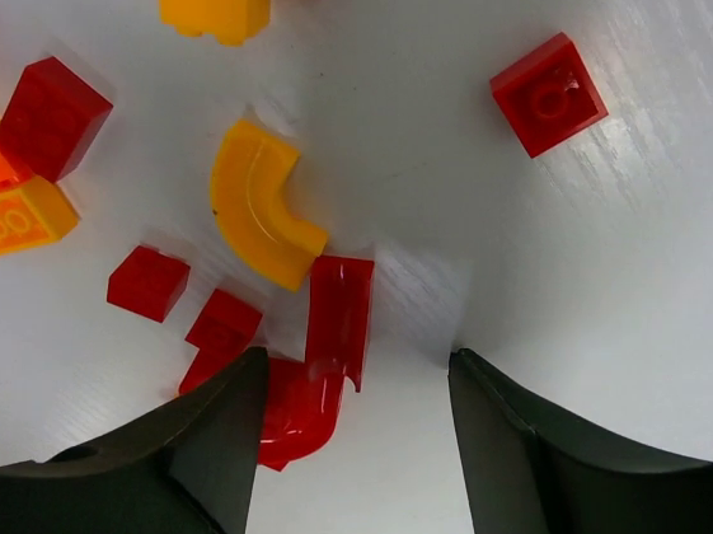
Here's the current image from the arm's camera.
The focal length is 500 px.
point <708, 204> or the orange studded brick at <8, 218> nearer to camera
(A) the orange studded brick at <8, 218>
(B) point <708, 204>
B

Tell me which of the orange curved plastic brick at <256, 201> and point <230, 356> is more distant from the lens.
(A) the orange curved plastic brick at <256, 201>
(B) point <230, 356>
B

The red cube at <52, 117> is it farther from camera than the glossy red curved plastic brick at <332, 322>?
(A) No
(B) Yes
A

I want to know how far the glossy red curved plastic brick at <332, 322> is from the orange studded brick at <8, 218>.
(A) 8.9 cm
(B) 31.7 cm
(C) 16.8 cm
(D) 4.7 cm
A

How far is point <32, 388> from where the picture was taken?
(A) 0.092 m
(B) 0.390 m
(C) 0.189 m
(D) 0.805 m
C

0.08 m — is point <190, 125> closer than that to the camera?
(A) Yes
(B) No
B

